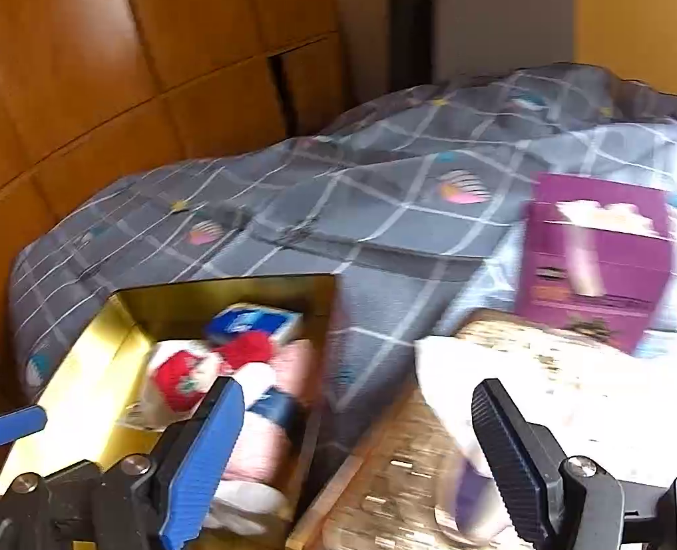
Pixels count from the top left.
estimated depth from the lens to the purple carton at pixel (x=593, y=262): 20.0 cm
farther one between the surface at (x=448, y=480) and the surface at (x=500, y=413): The surface at (x=448, y=480)
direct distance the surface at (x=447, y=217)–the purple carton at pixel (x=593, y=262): 28.7 cm
